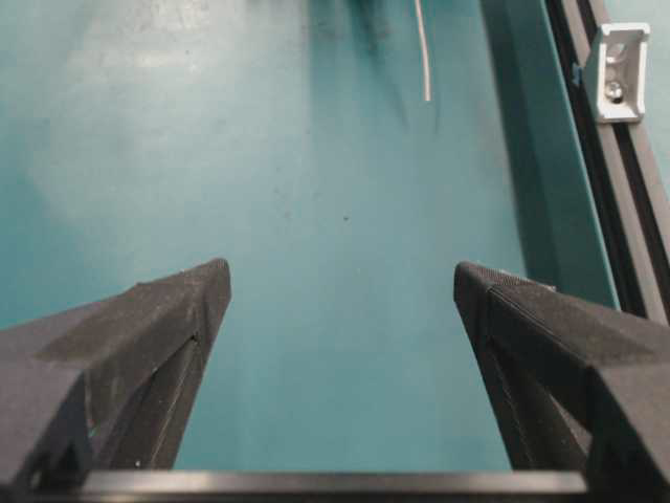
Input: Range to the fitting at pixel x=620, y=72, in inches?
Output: 10.8 inches
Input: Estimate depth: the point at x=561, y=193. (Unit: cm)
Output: 29.3 centimetres
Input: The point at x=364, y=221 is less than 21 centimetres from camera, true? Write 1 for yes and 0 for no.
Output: 0
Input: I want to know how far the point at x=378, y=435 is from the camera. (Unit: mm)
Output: 241 millimetres
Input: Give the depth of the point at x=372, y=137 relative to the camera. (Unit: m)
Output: 0.313 metres
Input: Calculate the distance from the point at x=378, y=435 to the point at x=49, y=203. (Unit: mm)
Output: 178 millimetres
